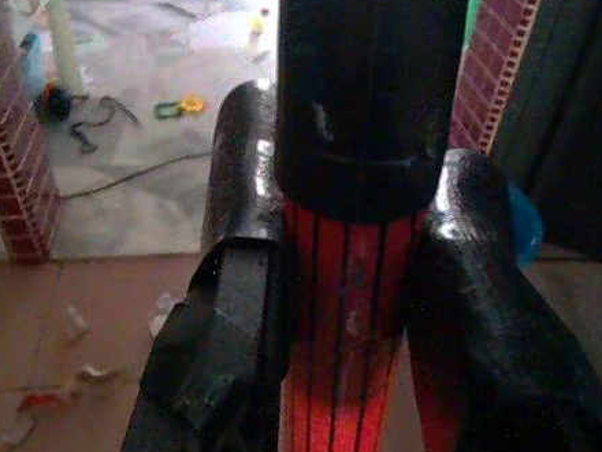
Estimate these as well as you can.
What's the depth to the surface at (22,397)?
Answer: 89.2 centimetres
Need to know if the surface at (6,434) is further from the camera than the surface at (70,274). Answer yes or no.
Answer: no
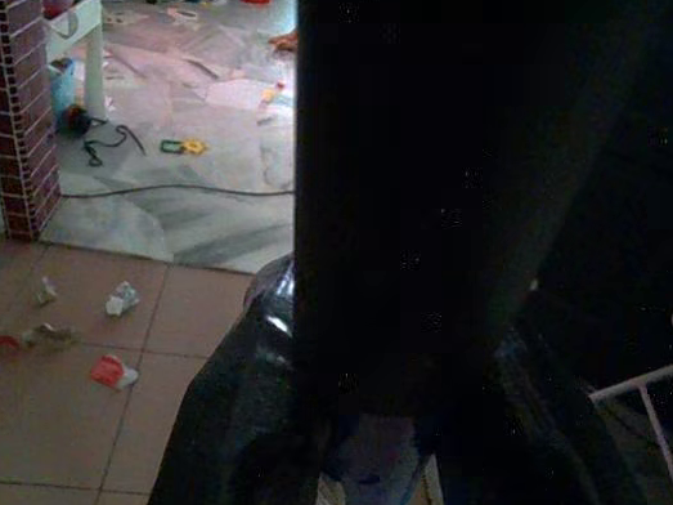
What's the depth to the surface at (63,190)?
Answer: 135.0 centimetres
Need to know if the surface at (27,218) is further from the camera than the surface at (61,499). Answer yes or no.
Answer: yes
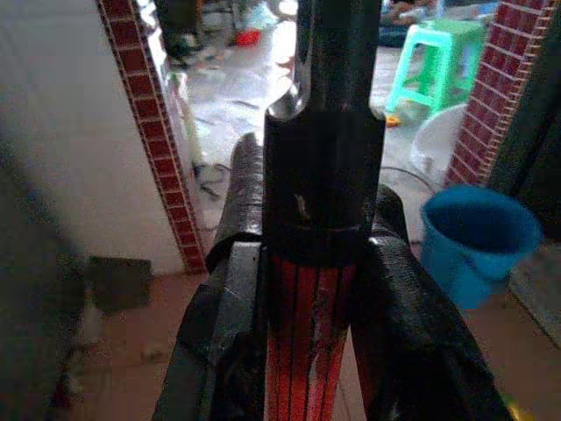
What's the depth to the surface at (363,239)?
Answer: 7.0 centimetres
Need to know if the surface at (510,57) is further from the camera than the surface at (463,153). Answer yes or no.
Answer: no
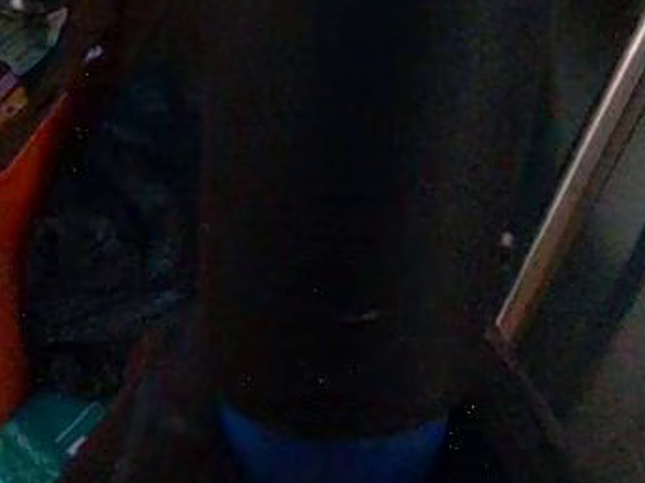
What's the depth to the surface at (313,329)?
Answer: 5.8 centimetres
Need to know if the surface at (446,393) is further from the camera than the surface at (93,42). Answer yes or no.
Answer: no
